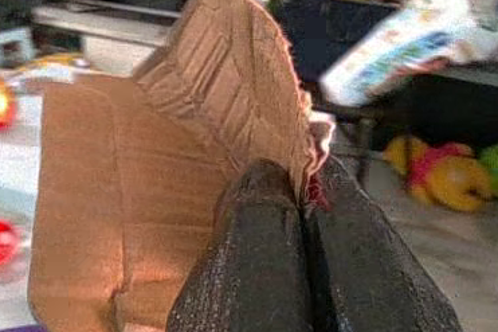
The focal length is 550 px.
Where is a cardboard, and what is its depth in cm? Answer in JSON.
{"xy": [142, 152], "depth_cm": 15.0}
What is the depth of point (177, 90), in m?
0.16
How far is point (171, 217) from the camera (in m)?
0.13
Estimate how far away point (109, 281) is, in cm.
11.9
